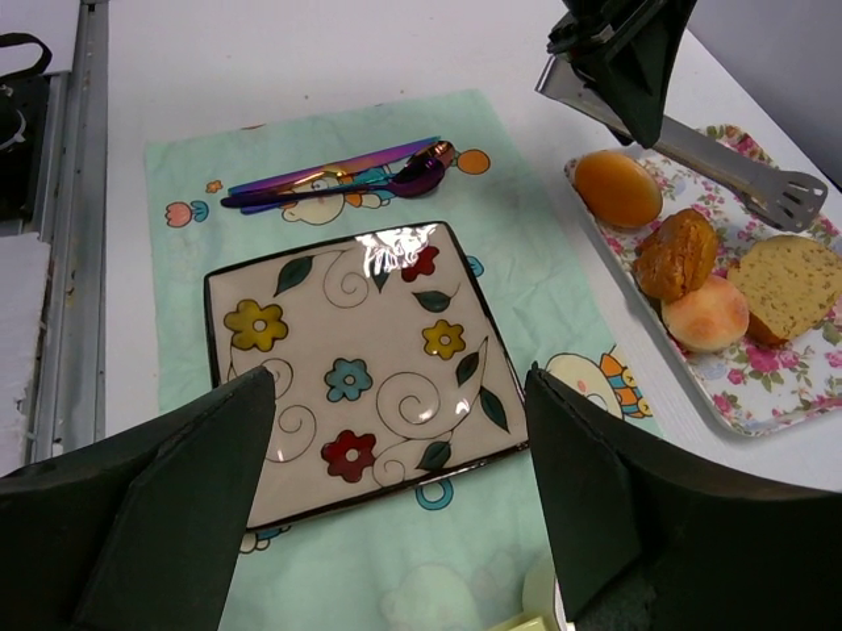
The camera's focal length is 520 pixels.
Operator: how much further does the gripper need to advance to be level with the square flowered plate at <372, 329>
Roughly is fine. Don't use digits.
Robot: one hundred seventy-two millimetres
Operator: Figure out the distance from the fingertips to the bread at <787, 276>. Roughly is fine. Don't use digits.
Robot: four hundred eighteen millimetres
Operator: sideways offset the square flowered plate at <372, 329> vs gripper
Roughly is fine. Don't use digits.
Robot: thirty-three millimetres to the left
